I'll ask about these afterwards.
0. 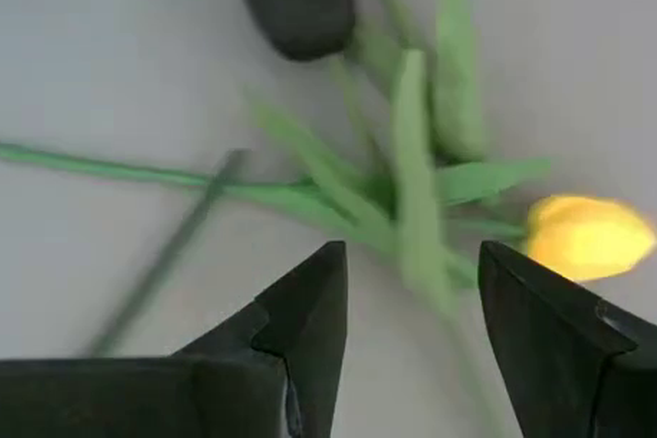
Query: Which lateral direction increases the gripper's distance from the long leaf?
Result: Left
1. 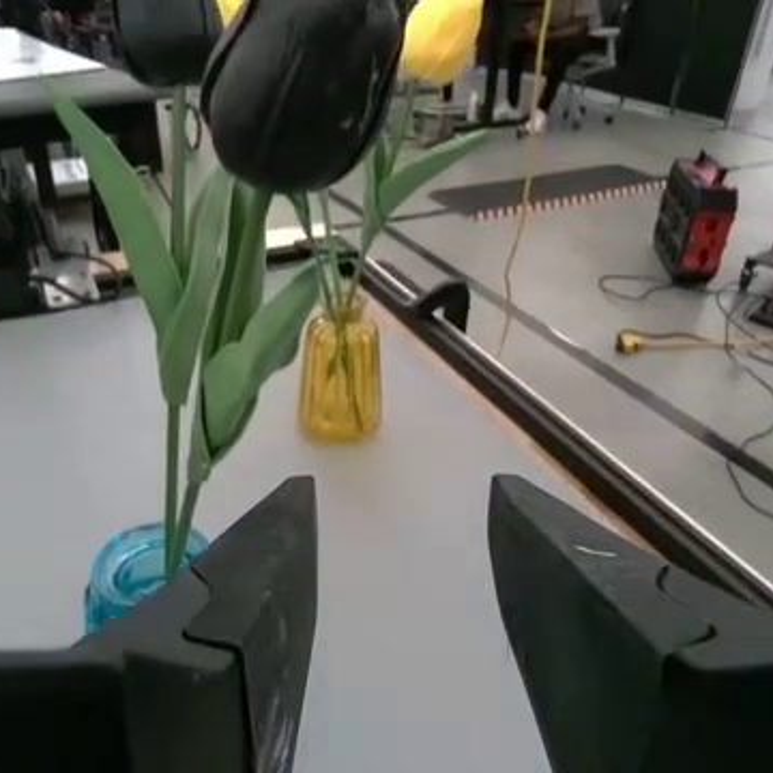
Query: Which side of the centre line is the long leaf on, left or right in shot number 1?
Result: Left
